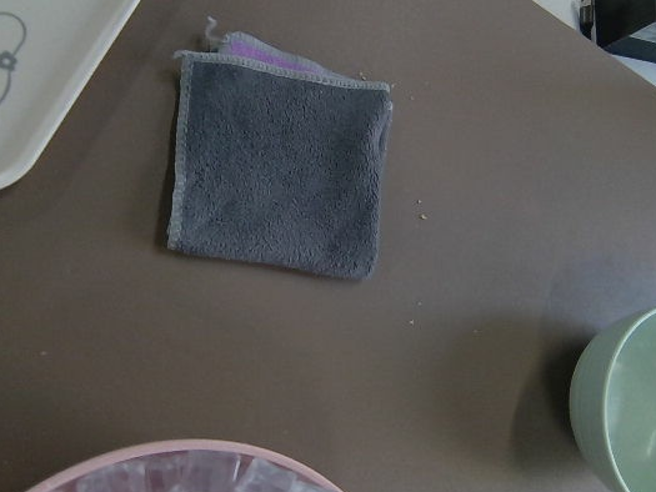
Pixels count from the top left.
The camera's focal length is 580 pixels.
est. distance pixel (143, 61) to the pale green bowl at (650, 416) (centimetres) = 40.7
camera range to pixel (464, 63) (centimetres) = 39.8
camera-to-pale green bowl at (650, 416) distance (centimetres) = 41.0
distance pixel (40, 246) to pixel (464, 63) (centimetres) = 29.1
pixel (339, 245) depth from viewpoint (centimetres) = 33.6
